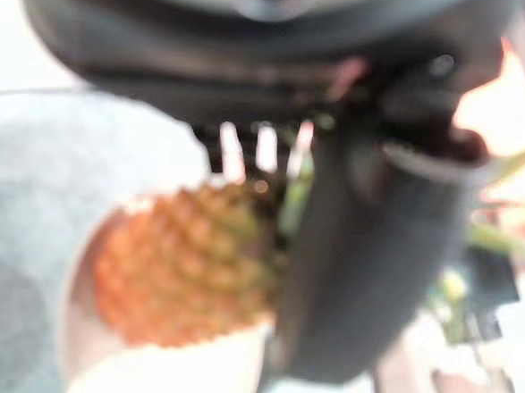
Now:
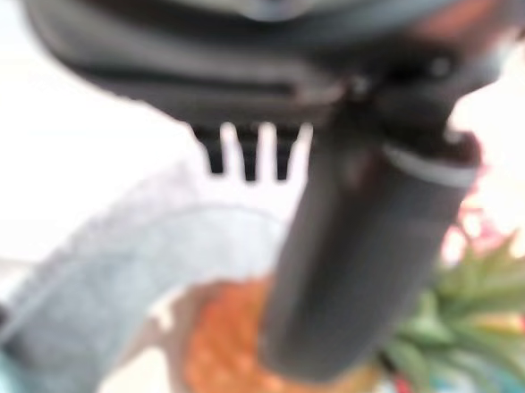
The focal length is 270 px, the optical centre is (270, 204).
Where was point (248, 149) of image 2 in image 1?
on the gripper
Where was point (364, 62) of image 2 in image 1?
on the gripper
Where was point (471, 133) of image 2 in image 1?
on the gripper
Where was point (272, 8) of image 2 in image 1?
on the gripper
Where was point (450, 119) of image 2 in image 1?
on the gripper
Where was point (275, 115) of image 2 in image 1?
on the gripper
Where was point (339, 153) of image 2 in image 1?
on the gripper
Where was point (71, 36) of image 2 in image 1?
on the gripper
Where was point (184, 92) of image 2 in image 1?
on the gripper
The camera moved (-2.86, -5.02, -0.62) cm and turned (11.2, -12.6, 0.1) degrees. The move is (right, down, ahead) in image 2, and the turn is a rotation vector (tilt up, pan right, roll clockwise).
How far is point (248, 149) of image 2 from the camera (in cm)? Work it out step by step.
Same point in image 1: it moves with the camera, so can't triangulate
Depth ≈ 13.7 cm
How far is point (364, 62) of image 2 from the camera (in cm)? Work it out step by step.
Same point in image 1: it moves with the camera, so can't triangulate
Depth ≈ 4.7 cm
